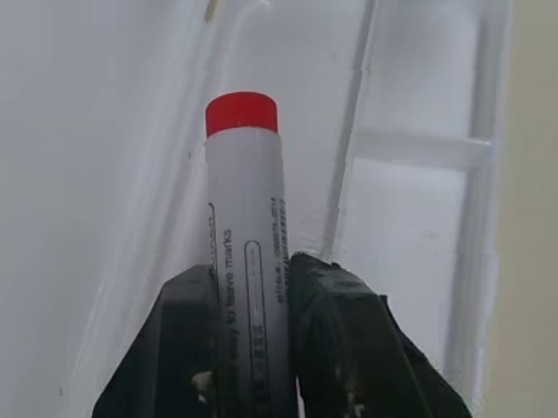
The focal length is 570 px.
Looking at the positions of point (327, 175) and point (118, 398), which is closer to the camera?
point (118, 398)

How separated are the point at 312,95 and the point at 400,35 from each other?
34 millimetres

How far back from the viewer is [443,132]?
171 mm

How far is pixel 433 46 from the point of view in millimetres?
182

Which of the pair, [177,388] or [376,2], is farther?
[376,2]

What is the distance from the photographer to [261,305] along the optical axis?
8.9 centimetres

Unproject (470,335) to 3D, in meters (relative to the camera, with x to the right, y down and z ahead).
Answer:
(0.048, 0.032, 0.147)

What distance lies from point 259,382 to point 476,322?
0.269ft

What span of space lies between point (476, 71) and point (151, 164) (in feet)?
0.328

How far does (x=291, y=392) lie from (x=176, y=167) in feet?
0.303

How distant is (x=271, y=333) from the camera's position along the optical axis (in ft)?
0.288

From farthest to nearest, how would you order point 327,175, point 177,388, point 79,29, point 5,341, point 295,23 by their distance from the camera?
point 295,23, point 327,175, point 79,29, point 5,341, point 177,388

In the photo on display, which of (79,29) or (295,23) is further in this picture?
(295,23)

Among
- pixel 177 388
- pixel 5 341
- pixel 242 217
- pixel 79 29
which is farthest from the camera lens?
pixel 79 29

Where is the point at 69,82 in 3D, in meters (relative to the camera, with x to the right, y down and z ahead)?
(-0.053, -0.032, 0.141)

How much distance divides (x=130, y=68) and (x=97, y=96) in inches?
0.62

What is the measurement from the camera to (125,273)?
0.494 feet

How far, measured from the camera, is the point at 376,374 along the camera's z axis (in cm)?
6.7

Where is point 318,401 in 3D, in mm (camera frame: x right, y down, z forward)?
(5, 26, 76)

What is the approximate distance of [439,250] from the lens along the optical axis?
0.518 ft

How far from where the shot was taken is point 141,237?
0.155m

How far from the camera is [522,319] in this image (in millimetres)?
152

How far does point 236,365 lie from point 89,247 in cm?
7.4
